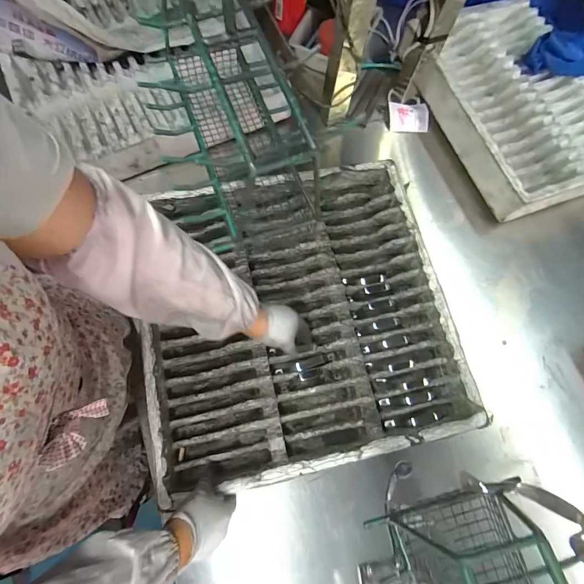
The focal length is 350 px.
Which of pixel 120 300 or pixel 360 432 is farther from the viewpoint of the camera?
pixel 360 432

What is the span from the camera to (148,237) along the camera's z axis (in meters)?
0.363

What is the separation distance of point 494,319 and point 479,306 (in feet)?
0.125

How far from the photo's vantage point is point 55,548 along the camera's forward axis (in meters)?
0.462

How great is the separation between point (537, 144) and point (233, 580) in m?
1.036

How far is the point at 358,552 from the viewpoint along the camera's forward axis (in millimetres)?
569

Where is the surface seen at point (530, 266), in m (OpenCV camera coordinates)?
(0.541, -0.057, 0.788)

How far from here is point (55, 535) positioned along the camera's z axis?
18.25 inches

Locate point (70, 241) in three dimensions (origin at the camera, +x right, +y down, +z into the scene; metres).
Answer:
(-0.186, -0.042, 0.292)

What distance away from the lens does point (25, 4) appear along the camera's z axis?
662 mm

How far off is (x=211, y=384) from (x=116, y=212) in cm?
38.4

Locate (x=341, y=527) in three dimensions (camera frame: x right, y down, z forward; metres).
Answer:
(0.083, 0.396, 0.585)

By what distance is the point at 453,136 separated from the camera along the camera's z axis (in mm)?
791

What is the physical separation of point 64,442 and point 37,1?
0.819 m

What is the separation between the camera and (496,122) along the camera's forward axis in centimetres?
79.0

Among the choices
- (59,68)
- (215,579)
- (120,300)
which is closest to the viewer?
(120,300)

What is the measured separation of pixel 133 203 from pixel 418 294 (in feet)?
1.694

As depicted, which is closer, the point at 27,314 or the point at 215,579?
the point at 27,314

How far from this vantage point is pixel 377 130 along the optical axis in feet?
2.760

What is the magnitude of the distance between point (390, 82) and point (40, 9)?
2.476 feet

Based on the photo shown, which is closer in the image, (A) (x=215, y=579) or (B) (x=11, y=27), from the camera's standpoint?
(A) (x=215, y=579)

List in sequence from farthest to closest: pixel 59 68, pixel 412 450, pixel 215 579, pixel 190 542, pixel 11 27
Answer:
pixel 59 68 > pixel 11 27 > pixel 412 450 > pixel 215 579 > pixel 190 542

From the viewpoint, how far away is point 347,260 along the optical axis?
2.289 feet
